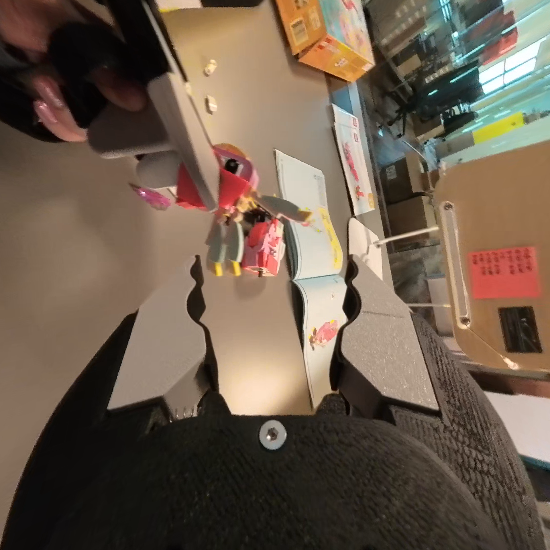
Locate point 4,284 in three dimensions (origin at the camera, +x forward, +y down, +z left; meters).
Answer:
(0.144, 0.006, 0.169)

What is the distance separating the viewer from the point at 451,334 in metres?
3.534

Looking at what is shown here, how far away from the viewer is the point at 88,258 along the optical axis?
0.574 ft

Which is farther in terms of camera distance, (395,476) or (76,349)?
(76,349)

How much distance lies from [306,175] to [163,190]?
0.250 meters

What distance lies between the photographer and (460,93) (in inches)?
111.38

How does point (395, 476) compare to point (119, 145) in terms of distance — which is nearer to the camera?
point (395, 476)

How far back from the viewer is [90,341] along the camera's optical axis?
0.170 m

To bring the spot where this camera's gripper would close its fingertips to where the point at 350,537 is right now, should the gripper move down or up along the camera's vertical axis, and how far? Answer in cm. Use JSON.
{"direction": "down", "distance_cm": 5.6}

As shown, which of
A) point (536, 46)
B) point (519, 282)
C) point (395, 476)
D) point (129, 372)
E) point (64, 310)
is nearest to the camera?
point (395, 476)

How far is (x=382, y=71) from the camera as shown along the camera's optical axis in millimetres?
3285

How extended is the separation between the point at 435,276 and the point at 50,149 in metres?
4.376

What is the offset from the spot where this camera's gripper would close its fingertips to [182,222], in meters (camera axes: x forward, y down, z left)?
(0.077, -0.039, 0.093)

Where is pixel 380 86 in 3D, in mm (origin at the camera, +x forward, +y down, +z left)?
(3157, -2585, -1444)

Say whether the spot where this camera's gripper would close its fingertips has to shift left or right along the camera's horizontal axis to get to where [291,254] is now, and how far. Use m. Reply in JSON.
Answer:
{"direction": "right", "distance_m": 0.025}

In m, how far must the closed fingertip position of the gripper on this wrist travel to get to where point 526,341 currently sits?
0.444

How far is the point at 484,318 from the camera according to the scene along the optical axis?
37.3 centimetres

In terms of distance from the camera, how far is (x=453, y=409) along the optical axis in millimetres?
58

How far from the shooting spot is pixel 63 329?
0.161 meters

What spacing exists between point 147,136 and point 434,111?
165.04 inches

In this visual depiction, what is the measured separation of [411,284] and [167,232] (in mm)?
3377

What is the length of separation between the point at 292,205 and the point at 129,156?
164mm

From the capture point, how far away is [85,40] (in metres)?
0.105

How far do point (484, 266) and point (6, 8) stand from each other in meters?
0.546

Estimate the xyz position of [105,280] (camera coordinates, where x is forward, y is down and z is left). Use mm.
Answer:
(181, 5, 133)

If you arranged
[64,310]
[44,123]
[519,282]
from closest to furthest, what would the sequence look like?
[44,123] < [64,310] < [519,282]

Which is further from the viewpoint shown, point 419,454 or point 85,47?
point 85,47
